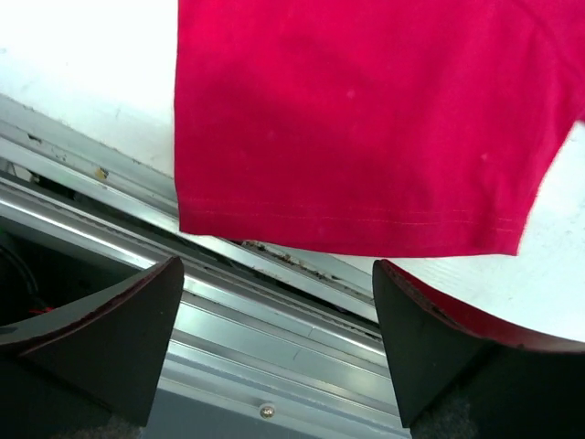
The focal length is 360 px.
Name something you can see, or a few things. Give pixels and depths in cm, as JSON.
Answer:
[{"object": "metal rail", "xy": [274, 338], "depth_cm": 23.0}]

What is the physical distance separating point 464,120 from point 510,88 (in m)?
0.026

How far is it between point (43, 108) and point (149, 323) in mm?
123

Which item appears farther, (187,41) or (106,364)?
(187,41)

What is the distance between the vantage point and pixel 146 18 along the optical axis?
0.155m

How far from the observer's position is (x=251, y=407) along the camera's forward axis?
0.251 meters

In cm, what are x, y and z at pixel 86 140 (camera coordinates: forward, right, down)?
(17.6, -10.1, -4.1)

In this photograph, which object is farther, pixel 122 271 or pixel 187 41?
pixel 122 271

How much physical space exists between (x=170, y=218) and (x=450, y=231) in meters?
0.158

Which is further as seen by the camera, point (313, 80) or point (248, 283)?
point (248, 283)

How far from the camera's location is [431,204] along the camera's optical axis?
0.196 meters

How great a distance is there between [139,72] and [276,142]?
70 mm

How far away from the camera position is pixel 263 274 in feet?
0.723

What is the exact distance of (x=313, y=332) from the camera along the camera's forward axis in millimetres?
231

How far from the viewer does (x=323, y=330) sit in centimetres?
23.1

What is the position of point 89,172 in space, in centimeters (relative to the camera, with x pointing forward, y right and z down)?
(18.6, -10.5, -2.7)

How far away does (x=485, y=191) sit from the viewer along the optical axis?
19.6 cm

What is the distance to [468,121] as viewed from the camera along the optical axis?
181 mm
